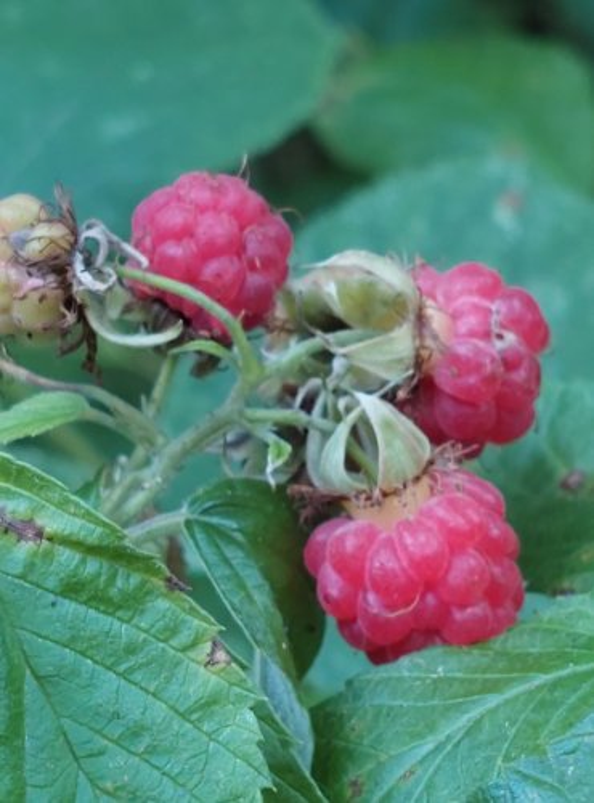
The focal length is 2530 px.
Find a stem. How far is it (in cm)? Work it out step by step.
Pixel: (212, 309)
Endpoints: (117, 267), (262, 370)
Apparent span = √((262 - 117)² + (370 - 267)²) = 178 px
True span ≈ 1.4 cm
Distance = focal length × true span / apparent span = 2530 × 1.4 / 178 = 19.9 cm
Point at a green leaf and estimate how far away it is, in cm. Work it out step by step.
Pixel: (259, 567)
Endpoints: (219, 482), (305, 668)
Apparent span = √((305 - 219)² + (668 - 482)²) = 205 px
True span ≈ 1.6 cm
Distance = focal length × true span / apparent span = 2530 × 1.6 / 205 = 19.7 cm
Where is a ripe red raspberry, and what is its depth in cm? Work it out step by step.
Pixel: (421, 569)
Endpoints: (318, 596), (517, 543)
Apparent span = √((517 - 318)² + (596 - 543)²) = 206 px
True span ≈ 1.6 cm
Distance = focal length × true span / apparent span = 2530 × 1.6 / 206 = 19.7 cm
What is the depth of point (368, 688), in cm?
19.8
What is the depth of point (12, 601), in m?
0.185
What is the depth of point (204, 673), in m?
0.186
